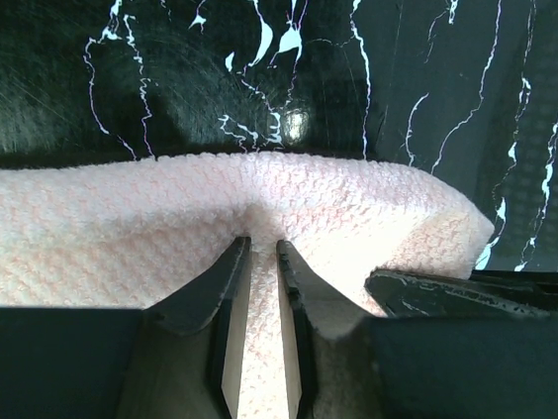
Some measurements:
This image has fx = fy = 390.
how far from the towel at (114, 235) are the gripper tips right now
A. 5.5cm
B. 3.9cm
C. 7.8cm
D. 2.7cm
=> A
